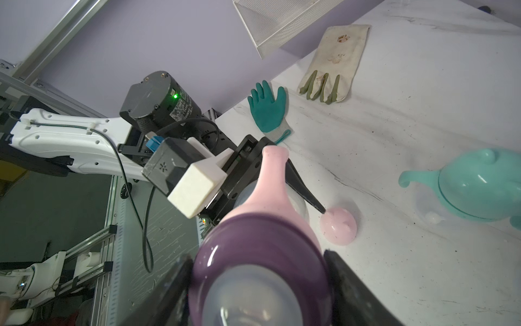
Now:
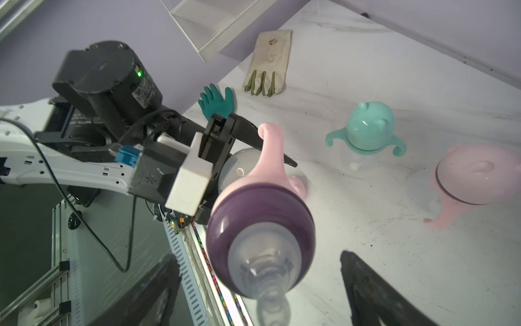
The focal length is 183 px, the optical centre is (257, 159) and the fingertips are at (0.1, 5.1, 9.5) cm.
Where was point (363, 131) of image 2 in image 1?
[477, 190]
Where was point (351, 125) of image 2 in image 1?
[455, 177]
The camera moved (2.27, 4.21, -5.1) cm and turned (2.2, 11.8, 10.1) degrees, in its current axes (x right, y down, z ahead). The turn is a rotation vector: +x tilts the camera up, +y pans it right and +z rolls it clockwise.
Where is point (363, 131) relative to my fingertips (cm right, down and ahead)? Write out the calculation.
Match in image 1: (477, 190)
Lens distortion: small
With the camera's turn undone = (477, 190) rotated by (-2.2, -11.8, -10.1) degrees = (405, 162)
Disparity in x = 405 - 363 = 42 px
Pixels from centre = 405 - 257 = 148 px
Depth = (focal length * move right - pixels from centre * move ahead) / disparity = (183 * 2.27 - 148 * (-5.1)) / 42 = (415.41 - (-754.8)) / 42 = 1170.21 / 42 = 27.9 cm
Right of the camera ~ 16.3 cm
Down from the camera ~ -3.9 cm
From the fingertips = (right, down, depth) - fingertips = (16.3, -3.9, 27.9) - (0.1, 5.1, 9.5) = (16.2, -9.0, 18.4) cm
If I closed now, would that point be between the fingertips? no
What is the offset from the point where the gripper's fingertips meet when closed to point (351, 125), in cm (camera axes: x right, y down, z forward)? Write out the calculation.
Match in image 1: (455, 177)
Lens distortion: small
With the camera's turn undone = (455, 177) rotated by (-2.2, -11.8, -10.1) degrees = (388, 154)
Disparity in x = 388 - 351 = 37 px
Pixels from centre = 388 - 257 = 131 px
Depth = (focal length * move right - pixels from centre * move ahead) / disparity = (183 * 2.27 - 131 * (-5.1)) / 37 = (415.41 - (-668.1)) / 37 = 1083.51 / 37 = 29.3 cm
Right of the camera ~ 15.2 cm
Down from the camera ~ -5.0 cm
From the fingertips = (right, down, depth) - fingertips = (15.2, -5.0, 29.3) - (0.1, 5.1, 9.5) = (15.1, -10.1, 19.8) cm
If I closed now, would that point be between the fingertips? no
